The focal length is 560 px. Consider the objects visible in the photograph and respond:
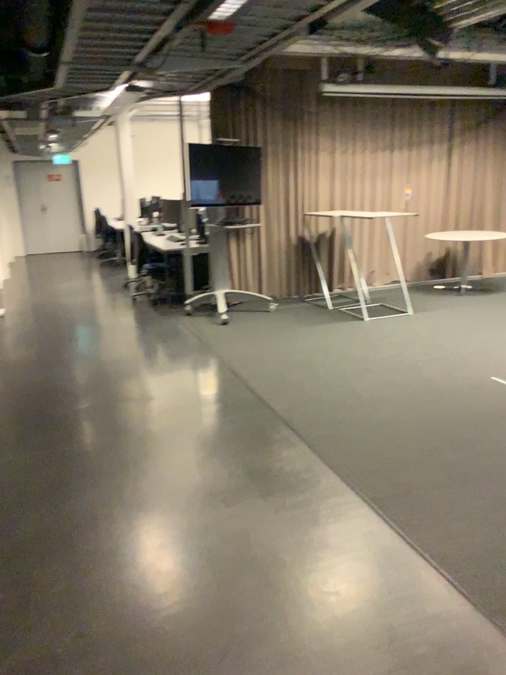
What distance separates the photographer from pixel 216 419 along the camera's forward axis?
3691 millimetres

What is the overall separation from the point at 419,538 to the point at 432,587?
31 cm

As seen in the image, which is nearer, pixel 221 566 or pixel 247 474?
pixel 221 566

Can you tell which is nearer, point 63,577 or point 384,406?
point 63,577

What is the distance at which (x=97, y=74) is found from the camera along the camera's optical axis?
118 inches

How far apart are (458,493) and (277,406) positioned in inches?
57.3

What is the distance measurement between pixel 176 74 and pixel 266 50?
604mm

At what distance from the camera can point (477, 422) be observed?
3.48m

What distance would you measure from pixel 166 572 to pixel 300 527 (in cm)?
63

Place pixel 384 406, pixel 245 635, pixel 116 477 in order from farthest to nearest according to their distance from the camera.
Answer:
pixel 384 406
pixel 116 477
pixel 245 635

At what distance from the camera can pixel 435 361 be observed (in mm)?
4617

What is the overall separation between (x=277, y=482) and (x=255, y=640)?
3.42ft

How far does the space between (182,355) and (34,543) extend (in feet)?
8.63

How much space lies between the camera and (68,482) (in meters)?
2.93

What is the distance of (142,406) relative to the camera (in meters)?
3.91

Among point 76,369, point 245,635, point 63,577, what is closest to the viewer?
point 245,635

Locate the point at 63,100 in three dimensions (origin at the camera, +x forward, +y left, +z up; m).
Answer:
(3.91, 1.33, 1.62)

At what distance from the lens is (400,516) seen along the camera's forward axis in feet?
8.36

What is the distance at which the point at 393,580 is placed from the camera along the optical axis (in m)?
2.15

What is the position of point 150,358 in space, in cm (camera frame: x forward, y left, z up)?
(489, 89, -25)

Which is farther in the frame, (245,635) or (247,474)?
(247,474)

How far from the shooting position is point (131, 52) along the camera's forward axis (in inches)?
103

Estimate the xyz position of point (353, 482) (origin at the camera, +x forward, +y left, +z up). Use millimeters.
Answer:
(2861, -520, -783)
